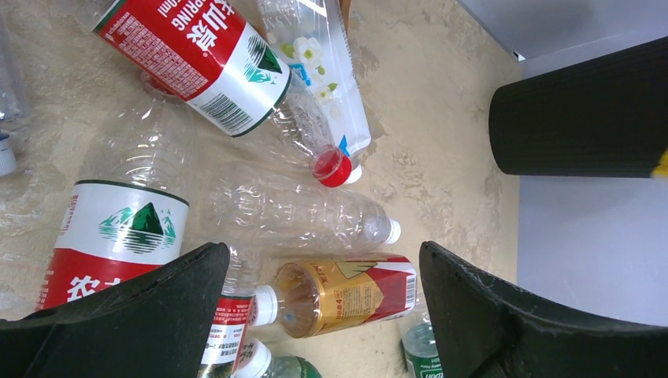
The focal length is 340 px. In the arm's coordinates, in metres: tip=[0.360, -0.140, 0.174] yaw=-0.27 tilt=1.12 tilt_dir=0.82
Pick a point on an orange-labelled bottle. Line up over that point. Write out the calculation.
Orange-labelled bottle: pixel (347, 294)
Going straight down, the gripper lands at: (192, 234)
Gap right in the picture: about 0.114 m
Gap up in the picture: about -0.051 m
Picture right, in the arm's axes = (cos(yaw), sin(yaw)) = (cos(-0.27), sin(-0.27)) = (0.964, -0.267)
Picture up, in the arm's axes = (-sin(yaw), cos(yaw)) = (0.267, 0.964)
Move = gap right * picture right + gap up * picture up = 0.114 * (0.964, -0.267) + (-0.051) * (0.267, 0.964) = (0.096, -0.080) m
Goal = tip + move = (0.360, -0.140) + (0.096, -0.080) = (0.456, -0.220) m
Length of the move = sqrt(0.096^2 + (-0.080)^2) = 0.125 m
Already lined up (within 0.02 m)? 0.125 >= 0.02, so no
